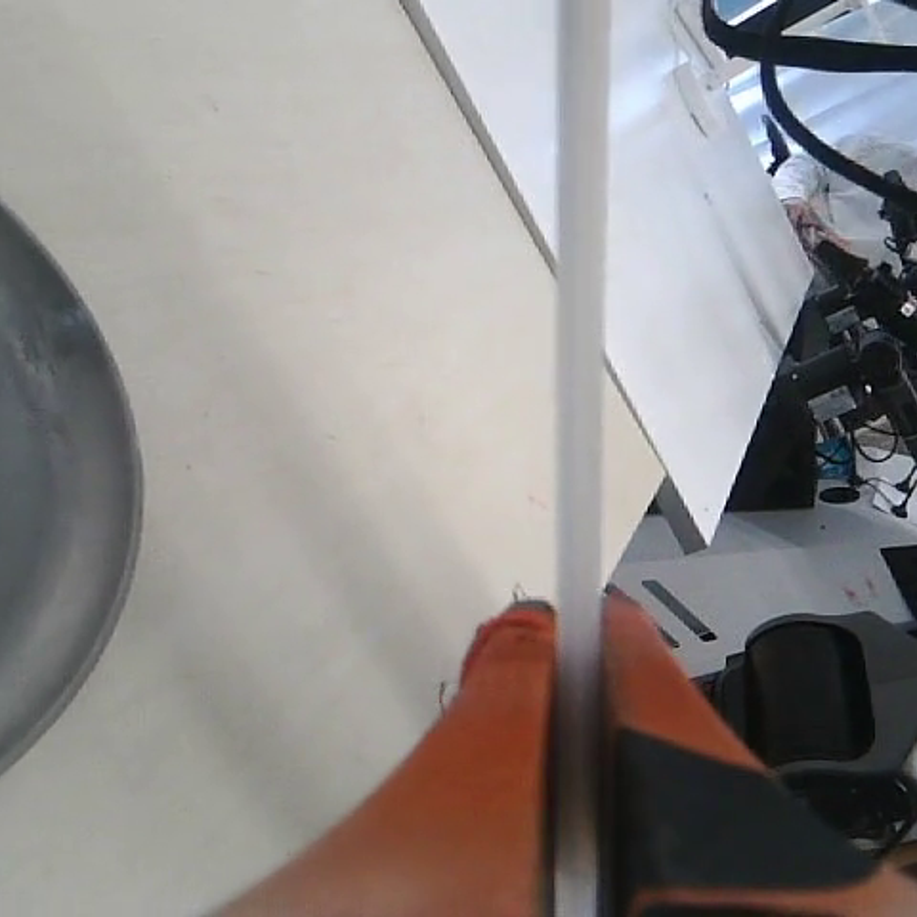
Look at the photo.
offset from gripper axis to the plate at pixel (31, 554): Left by 17.7 cm / down by 8.2 cm.
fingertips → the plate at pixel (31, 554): 26.3 cm.
